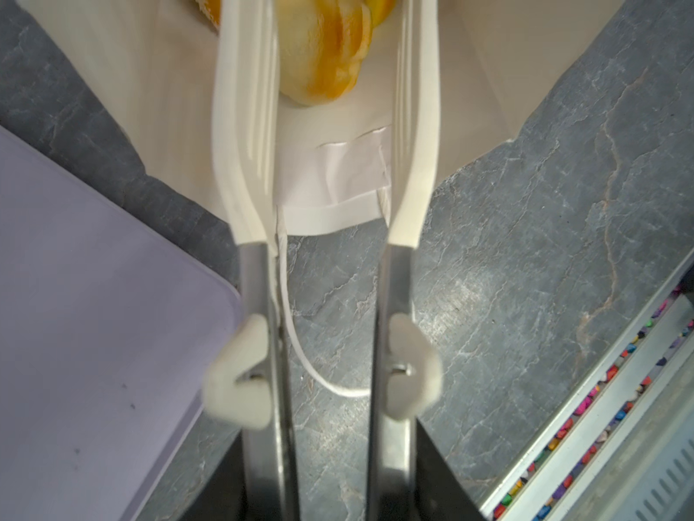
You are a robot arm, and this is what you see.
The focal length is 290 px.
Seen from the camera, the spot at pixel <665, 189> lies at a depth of 0.295 m.
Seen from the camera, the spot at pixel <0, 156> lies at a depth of 0.194 m.
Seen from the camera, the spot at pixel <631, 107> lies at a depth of 0.293 m.
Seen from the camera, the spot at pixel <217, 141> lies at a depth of 0.065 m.
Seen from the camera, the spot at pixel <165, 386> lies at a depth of 0.207 m.
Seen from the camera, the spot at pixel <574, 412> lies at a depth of 0.270 m.
